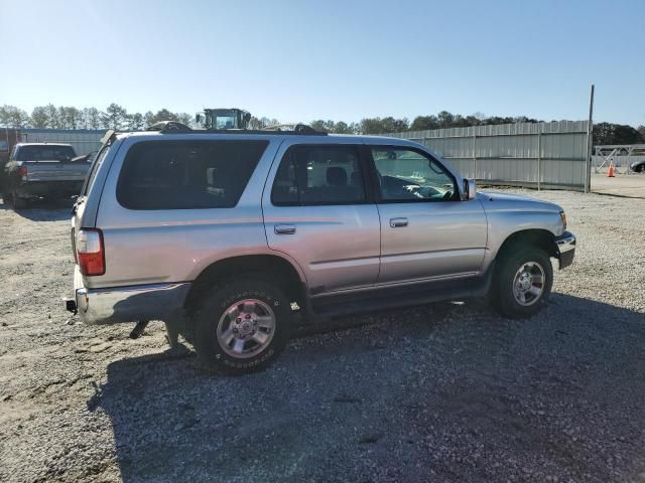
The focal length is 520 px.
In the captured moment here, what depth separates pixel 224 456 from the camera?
123 inches

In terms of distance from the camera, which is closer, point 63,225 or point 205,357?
point 205,357

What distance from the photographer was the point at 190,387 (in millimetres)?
4039

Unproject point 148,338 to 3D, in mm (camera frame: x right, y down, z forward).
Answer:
(-1726, 965, 5188)

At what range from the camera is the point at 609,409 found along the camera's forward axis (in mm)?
3609

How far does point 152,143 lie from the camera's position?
13.0 feet

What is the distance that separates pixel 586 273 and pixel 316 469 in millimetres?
5797

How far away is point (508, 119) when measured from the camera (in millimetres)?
60125

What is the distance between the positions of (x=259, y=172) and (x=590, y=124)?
16.9 metres

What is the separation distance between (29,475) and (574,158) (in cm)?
1933

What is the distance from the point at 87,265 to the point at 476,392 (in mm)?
2961

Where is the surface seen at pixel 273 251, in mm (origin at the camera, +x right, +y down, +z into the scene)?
(-391, 77, 4180)

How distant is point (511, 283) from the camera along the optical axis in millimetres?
5359

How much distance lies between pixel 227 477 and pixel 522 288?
3795 millimetres

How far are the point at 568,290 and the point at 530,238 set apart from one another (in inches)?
56.0

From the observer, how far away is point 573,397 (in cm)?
377

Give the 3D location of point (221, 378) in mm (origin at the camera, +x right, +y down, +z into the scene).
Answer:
(-814, 1105, 4199)

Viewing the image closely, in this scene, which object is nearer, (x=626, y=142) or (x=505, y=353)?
(x=505, y=353)

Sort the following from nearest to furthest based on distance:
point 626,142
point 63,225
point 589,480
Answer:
1. point 589,480
2. point 63,225
3. point 626,142

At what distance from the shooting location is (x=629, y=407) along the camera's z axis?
3.64 metres

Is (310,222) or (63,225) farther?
(63,225)

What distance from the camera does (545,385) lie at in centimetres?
397

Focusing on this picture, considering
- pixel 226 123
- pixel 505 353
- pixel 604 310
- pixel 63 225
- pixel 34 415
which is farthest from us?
pixel 226 123
